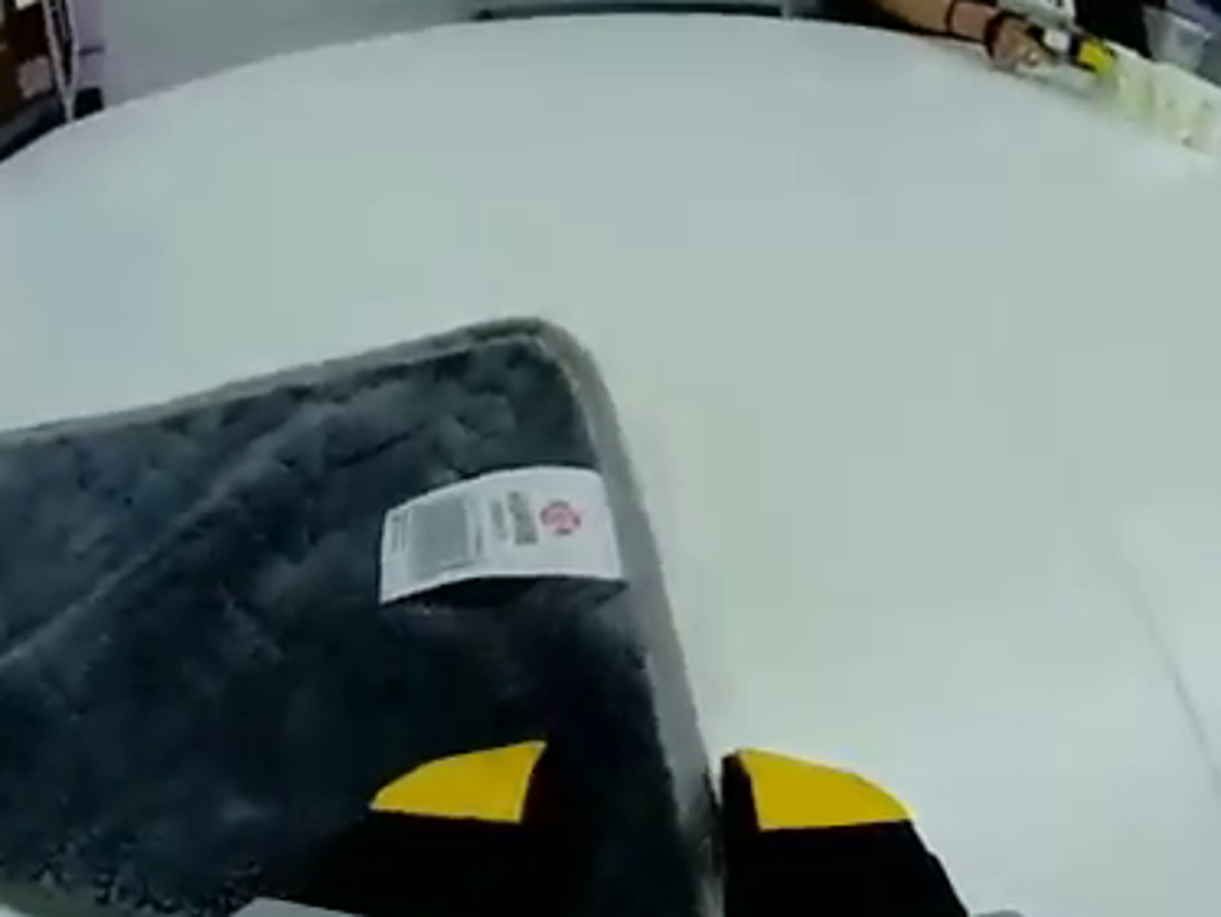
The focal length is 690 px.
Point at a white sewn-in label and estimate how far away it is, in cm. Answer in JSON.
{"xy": [494, 533], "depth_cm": 14.0}
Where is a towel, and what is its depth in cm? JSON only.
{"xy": [161, 605], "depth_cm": 12.7}
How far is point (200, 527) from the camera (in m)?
0.142
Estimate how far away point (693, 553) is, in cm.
16.6
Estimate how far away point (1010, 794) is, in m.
0.113
